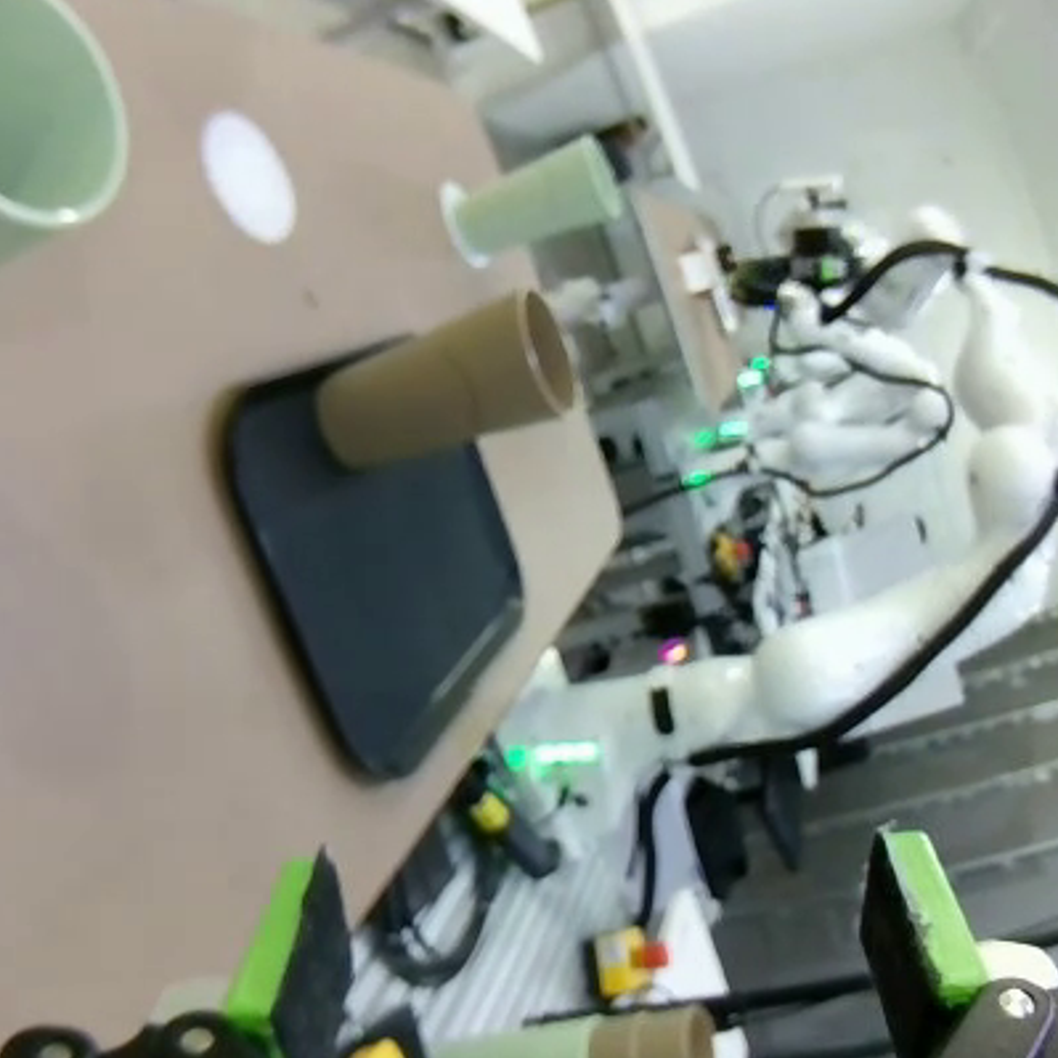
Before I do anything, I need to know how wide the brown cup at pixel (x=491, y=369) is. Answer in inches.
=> 2.7
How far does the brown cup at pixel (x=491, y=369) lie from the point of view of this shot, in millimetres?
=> 569
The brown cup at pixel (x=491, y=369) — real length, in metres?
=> 0.169
